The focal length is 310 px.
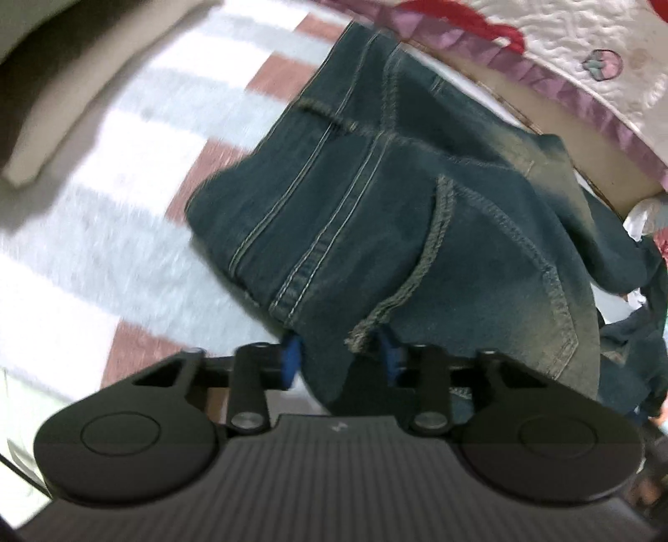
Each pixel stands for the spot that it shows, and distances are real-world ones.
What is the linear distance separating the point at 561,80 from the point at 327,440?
54.0 centimetres

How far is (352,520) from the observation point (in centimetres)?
3.5

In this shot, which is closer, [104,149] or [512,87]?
[104,149]

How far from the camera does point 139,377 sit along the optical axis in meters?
0.073

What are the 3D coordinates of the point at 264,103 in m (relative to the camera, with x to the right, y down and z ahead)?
(-0.060, -0.130, 0.232)

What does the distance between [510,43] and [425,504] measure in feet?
1.659

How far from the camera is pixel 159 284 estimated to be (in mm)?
155

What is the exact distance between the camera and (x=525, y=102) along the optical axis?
388 mm

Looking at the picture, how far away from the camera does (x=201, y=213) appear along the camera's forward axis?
6.86 inches

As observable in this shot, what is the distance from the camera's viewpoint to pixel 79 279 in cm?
13.5

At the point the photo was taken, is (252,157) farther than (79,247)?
Yes

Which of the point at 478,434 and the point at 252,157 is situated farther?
the point at 252,157

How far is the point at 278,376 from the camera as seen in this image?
3.55 inches

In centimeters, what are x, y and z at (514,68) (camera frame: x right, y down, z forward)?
(26.8, -28.8, 34.6)

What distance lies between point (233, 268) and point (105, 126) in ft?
0.510

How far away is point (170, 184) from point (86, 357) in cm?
11.9

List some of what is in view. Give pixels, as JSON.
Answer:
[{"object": "jeans", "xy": [401, 234]}]

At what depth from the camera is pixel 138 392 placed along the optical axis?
0.202ft
